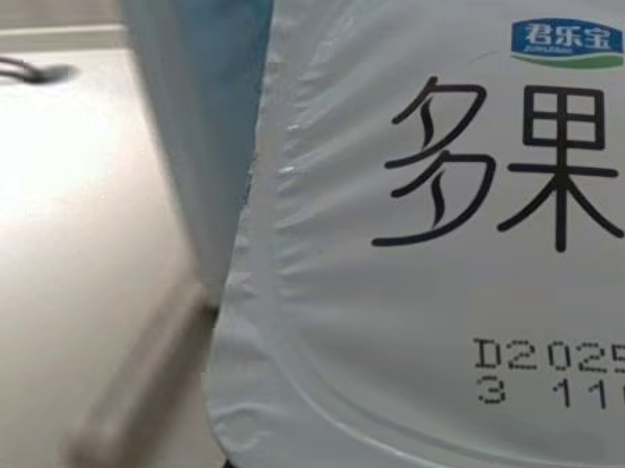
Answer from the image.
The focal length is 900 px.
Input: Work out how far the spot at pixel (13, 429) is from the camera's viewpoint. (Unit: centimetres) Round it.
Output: Roughly 59 cm.
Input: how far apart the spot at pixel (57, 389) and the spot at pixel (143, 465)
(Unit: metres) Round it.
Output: Roughly 0.10 m.
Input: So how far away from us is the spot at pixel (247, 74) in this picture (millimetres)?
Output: Roughly 602 mm.
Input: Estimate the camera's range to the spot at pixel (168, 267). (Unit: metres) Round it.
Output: Roughly 0.72 m.
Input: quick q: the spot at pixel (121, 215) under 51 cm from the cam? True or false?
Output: False.
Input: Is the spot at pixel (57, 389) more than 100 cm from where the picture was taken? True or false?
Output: False.
